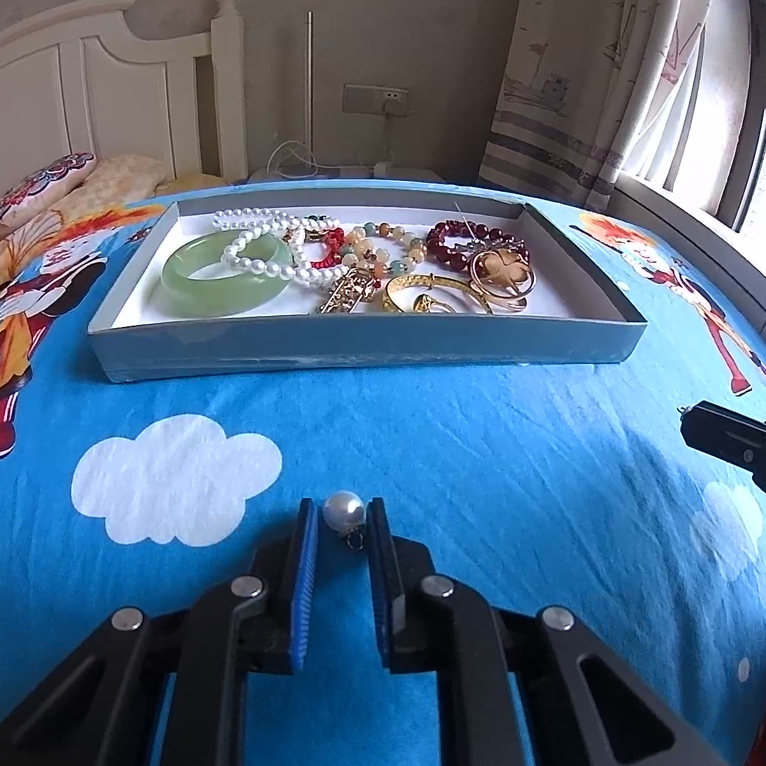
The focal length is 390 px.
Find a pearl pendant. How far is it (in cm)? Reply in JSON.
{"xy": [342, 510], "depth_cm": 11.9}
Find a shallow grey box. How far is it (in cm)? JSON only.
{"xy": [137, 343], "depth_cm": 15.1}
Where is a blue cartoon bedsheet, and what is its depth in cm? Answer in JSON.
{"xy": [58, 496], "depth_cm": 13.0}
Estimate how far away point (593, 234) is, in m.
0.34
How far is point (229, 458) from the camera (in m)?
0.15
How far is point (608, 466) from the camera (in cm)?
14.8
